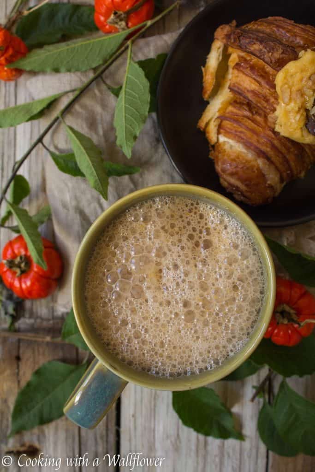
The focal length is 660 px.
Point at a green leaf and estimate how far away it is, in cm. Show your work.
Pixel: (73, 55)
Edges: (6, 66), (134, 28)
Size in the image = sqrt((134 - 6)^2 + (66 - 28)^2) = 134 px
Actual size: about 7.6 cm
Depth = focal length * actual size / size in the image = 660 * 7.6 / 134 = 37.4 cm
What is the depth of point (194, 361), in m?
0.322
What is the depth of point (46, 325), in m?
0.426
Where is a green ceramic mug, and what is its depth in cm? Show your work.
Pixel: (107, 363)
Edges: (79, 424), (226, 199)
Size in the image = sqrt((226 - 79)^2 + (424 - 199)^2) = 269 px
Actual size: about 12.7 cm
Depth = focal length * actual size / size in the image = 660 * 12.7 / 269 = 31.2 cm
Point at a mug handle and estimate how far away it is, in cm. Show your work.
Pixel: (93, 396)
Edges: (75, 422), (110, 370)
Size in the image = sqrt((110 - 75)^2 + (422 - 370)^2) = 63 px
Actual size: about 3.0 cm
Depth = focal length * actual size / size in the image = 660 * 3.0 / 63 = 31.4 cm
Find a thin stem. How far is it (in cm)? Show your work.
Pixel: (262, 385)
Edges: (251, 401), (273, 370)
Size in the image = sqrt((273 - 251)^2 + (401 - 370)^2) = 38 px
Actual size: about 2.3 cm
Depth = focal length * actual size / size in the image = 660 * 2.3 / 38 = 39.9 cm
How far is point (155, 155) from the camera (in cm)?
39.7
